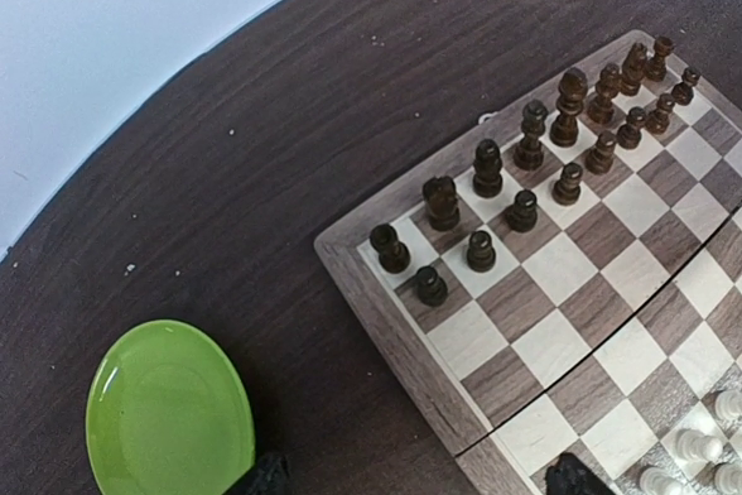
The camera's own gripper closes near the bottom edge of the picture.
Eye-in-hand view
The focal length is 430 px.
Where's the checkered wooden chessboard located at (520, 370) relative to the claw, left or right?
right
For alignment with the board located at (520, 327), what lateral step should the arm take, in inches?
right 2.0 inches
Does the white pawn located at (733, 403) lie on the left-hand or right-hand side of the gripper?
right
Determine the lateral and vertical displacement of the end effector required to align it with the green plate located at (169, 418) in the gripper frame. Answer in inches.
left 6.5 inches, then down 4.3 inches
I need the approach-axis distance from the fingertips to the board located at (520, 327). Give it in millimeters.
110 millimeters
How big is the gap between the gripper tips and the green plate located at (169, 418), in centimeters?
22.4 centimeters
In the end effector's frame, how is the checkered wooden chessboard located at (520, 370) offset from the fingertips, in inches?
right 1.9 inches, then down 1.8 inches, then forward 3.7 inches
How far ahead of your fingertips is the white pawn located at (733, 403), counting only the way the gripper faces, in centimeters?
5.5 centimeters
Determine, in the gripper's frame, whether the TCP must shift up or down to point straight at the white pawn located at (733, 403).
down
